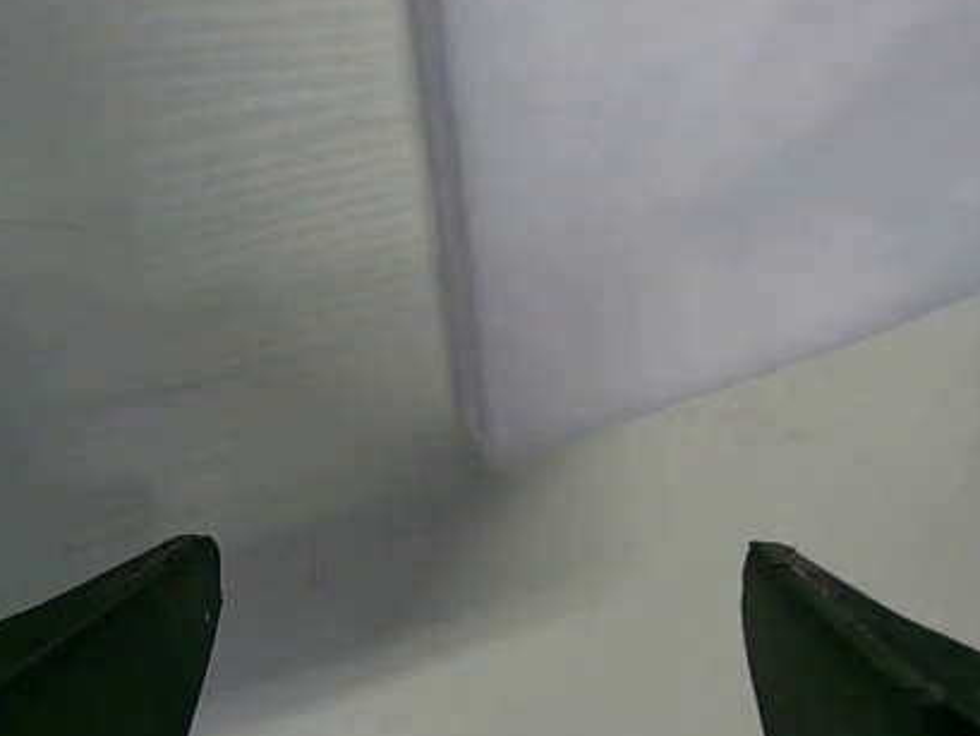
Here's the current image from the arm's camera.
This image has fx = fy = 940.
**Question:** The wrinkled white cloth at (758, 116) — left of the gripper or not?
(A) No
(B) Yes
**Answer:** A

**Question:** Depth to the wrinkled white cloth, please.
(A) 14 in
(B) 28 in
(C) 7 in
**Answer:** C

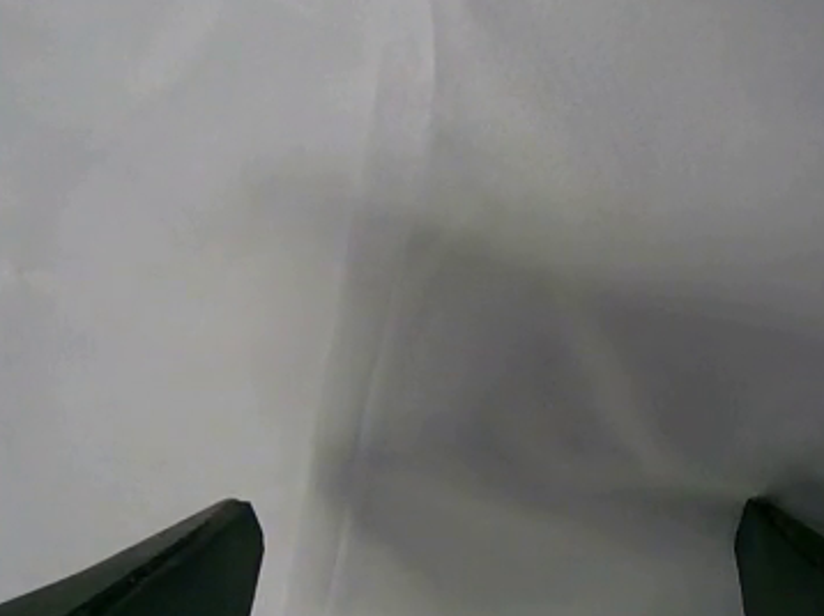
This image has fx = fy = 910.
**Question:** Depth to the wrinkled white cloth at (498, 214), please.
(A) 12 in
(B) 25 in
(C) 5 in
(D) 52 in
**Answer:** C

